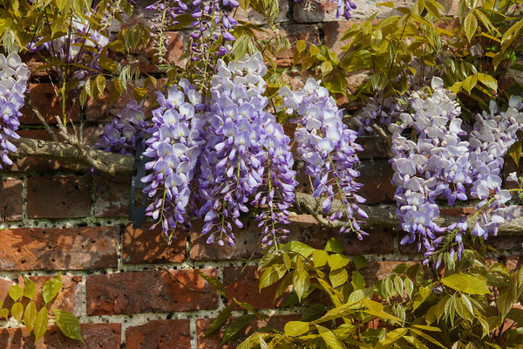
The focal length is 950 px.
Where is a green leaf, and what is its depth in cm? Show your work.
Pixel: (465, 283)
Edges: (442, 278), (489, 290)
Apparent size = √((489 - 442)² + (290 - 278)²) = 49 px
Actual size ≈ 7.3 cm
Distance = focal length · actual size / apparent size = 950 · 7.3 / 49 = 141.5 cm
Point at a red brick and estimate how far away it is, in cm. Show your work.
Pixel: (252, 239)
Edges: (191, 248), (322, 230)
Apparent size = √((322 - 191)² + (248 - 230)²) = 132 px
Actual size ≈ 22.4 cm
Distance = focal length · actual size / apparent size = 950 · 22.4 / 132 = 161.2 cm
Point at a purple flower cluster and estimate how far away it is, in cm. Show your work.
Pixel: (244, 153)
Edges: (232, 242), (241, 61)
Apparent size = √((241 - 232)² + (242 - 61)²) = 181 px
Actual size ≈ 28.0 cm
Distance = focal length · actual size / apparent size = 950 · 28.0 / 181 = 147.0 cm
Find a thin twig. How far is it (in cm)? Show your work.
Pixel: (42, 119)
Edges: (26, 99), (57, 141)
Apparent size = √((57 - 26)² + (141 - 99)²) = 52 px
Actual size ≈ 8.7 cm
Distance = focal length · actual size / apparent size = 950 · 8.7 / 52 = 158.9 cm
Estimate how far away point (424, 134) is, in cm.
154.3
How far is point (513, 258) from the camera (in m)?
1.624
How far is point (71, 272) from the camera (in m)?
1.596
